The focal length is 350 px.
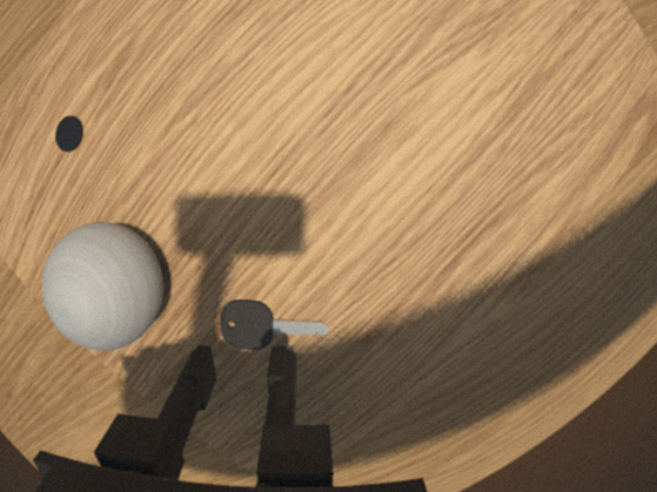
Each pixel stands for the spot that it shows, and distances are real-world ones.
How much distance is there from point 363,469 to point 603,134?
25.4 cm

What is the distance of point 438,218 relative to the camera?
16.1 cm

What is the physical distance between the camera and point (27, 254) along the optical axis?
0.509ft

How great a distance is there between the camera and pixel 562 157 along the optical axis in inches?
6.12

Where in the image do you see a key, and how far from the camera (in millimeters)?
[260, 324], 166 millimeters

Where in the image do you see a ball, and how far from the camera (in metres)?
(102, 285), 0.110 metres

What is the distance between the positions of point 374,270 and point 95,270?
4.74 inches

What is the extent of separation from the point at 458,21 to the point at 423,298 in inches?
5.46

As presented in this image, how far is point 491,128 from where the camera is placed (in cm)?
15.1

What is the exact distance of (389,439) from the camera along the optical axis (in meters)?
0.193

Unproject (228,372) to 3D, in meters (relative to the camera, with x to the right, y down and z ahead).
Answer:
(-0.054, 0.068, 0.176)

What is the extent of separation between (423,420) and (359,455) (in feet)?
0.153

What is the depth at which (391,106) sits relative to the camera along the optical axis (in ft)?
0.485

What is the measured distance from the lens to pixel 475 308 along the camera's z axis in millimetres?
173

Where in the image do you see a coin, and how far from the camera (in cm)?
(69, 133), 14.0 cm

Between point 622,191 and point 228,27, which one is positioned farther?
point 622,191

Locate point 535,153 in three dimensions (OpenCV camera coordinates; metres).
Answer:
(0.105, -0.048, 0.155)

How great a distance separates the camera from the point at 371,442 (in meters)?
0.193
